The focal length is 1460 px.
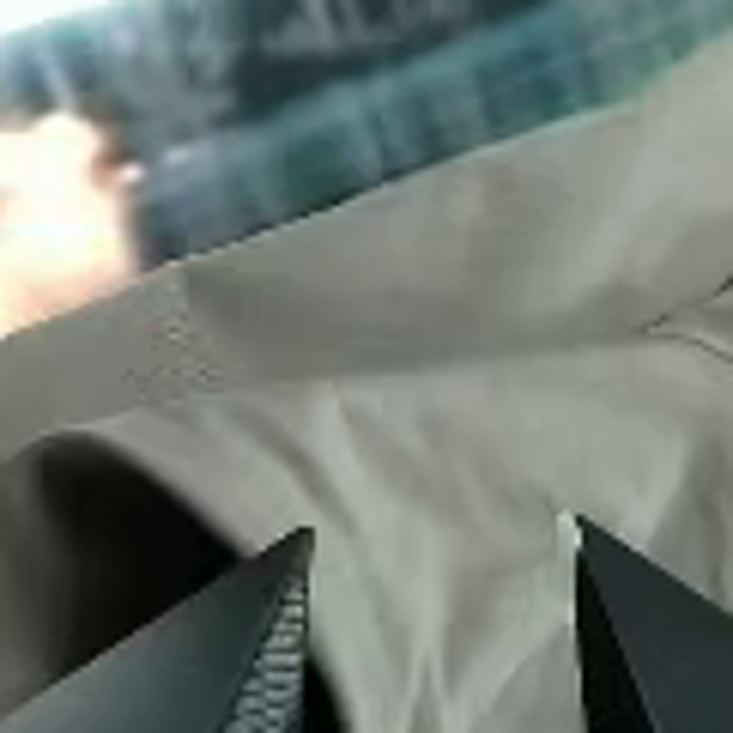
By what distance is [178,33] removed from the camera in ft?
1.028

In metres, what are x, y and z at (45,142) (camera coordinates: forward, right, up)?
(0.295, -0.064, 0.045)

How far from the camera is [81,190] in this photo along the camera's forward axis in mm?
300

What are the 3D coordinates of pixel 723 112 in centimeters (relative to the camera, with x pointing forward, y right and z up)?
(41.3, 10.2, 7.3)

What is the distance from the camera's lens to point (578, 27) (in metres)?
0.384

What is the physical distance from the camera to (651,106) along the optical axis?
0.394 meters

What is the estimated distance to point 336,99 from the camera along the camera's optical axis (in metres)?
0.338

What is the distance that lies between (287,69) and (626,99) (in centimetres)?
10.9

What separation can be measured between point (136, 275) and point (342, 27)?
0.080 meters

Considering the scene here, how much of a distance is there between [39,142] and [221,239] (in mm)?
46

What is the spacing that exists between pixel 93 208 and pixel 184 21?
0.047 m

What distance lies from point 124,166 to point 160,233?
0.63 inches

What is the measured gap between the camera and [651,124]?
0.392 m

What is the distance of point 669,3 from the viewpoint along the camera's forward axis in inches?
15.95

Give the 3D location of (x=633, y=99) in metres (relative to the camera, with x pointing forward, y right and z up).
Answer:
(0.393, 0.072, 0.073)

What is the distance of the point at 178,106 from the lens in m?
0.313

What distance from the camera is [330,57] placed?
0.337 metres
